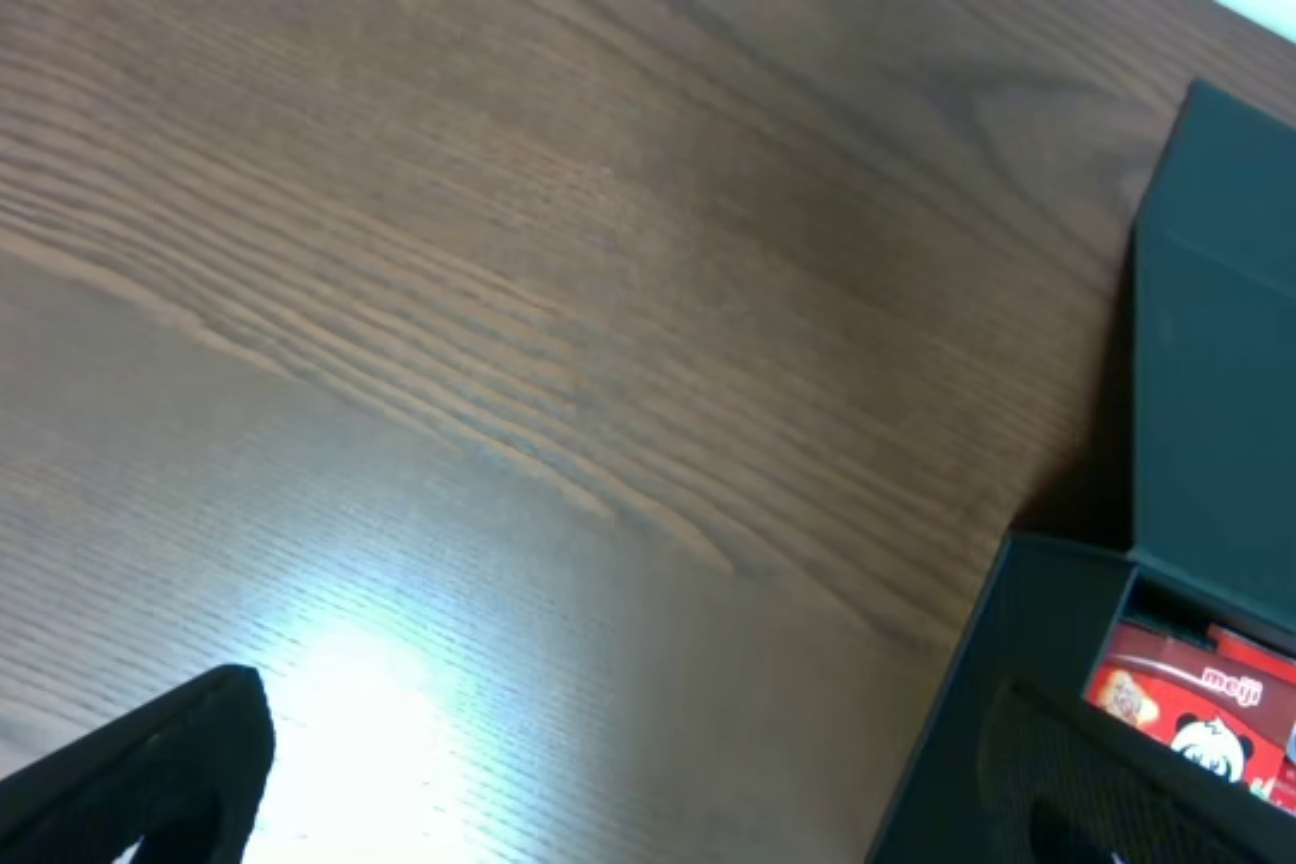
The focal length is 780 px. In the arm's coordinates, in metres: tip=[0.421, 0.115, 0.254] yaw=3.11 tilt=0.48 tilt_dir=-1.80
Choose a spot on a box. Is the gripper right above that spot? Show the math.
Box: pixel (1220, 526)
Going straight down, the gripper lands at: (558, 516)
Gap right in the image: about 0.264 m
Gap up in the image: about 0.001 m
Image right, in the arm's axes = (cos(yaw), sin(yaw)) = (cos(3.11), sin(3.11)) = (-1.000, 0.032)
Image up, in the arm's axes = (-sin(yaw), cos(yaw)) = (-0.032, -1.000)
Move = gap right * image right + gap up * image up = 0.264 * (-1.000, 0.032) + 0.001 * (-0.032, -1.000) = (-0.264, 0.007) m
Target = tip + move = (0.421, 0.115) + (-0.264, 0.007) = (0.157, 0.122) m
Distance to move = sqrt((-0.264)^2 + 0.007^2) = 0.264 m
Lined up (within 0.02 m)? 0.264 >= 0.02, so no
